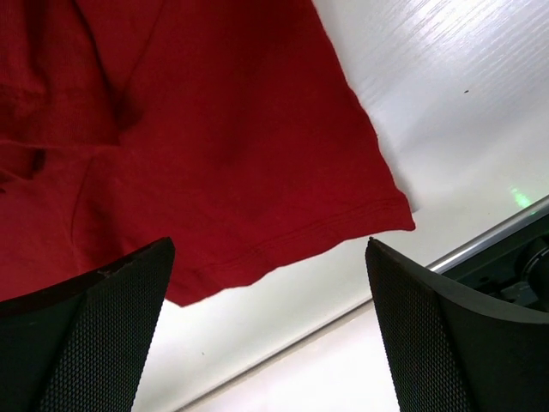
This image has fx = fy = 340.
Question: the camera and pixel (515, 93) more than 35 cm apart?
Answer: nope

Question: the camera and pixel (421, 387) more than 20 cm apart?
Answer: nope

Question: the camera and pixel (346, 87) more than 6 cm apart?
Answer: yep

